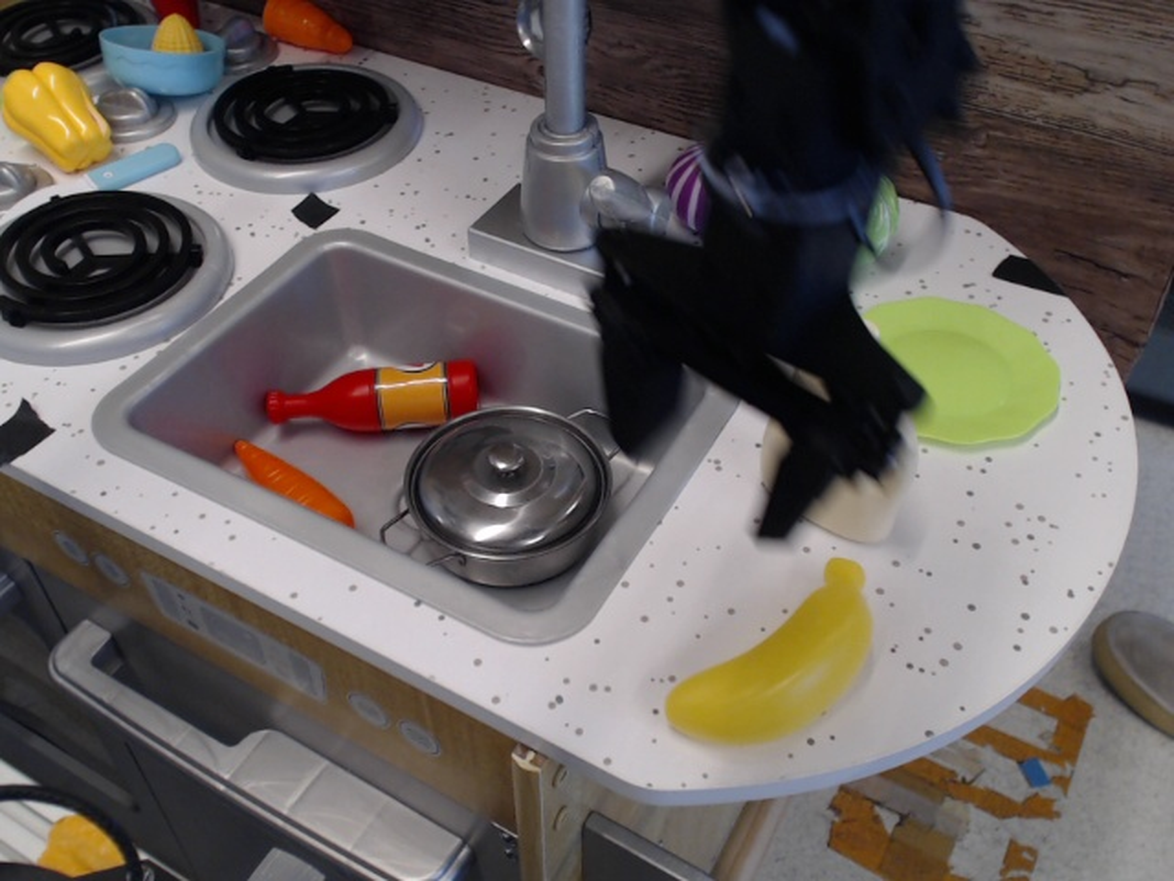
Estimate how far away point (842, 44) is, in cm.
24.3
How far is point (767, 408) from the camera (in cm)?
31.2
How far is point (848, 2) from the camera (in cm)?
21.3
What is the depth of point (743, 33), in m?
0.244
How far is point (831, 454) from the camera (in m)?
0.294
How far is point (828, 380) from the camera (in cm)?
28.7
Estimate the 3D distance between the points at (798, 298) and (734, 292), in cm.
1.6
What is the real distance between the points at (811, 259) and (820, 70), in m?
0.053
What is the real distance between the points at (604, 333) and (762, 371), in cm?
4.7
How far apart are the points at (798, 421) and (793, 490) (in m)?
0.022
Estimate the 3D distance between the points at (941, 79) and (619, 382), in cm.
12.6
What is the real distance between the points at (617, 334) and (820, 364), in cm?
6.1
